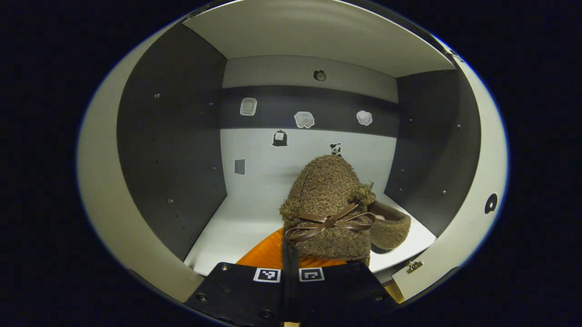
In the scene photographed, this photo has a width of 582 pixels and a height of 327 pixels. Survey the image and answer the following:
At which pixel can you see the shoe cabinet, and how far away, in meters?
(173, 149), 0.159 meters

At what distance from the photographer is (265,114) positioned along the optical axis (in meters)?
0.312

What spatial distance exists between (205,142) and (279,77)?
0.234 meters

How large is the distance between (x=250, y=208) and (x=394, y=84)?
56.5 centimetres

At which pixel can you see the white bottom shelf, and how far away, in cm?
(236, 227), 25.5 cm

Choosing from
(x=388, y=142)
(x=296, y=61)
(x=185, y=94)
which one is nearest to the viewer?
(x=185, y=94)

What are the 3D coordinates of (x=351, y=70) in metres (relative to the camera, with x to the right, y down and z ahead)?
(0.153, -0.276, 0.277)

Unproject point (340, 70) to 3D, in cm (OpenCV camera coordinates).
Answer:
(12.0, -27.0, 27.7)

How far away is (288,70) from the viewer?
0.276 metres

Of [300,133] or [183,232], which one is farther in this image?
[300,133]

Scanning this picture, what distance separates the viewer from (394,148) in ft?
1.171

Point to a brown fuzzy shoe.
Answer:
(326, 210)

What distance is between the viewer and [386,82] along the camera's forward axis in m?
0.286

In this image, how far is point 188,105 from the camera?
17.8cm

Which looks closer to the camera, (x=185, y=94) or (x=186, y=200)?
(x=185, y=94)

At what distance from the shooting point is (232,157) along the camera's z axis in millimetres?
345

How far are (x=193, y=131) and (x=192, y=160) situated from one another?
5.9 centimetres

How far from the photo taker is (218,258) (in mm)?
167

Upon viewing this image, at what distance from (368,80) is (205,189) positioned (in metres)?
0.497

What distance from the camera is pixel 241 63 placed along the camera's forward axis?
0.259 meters
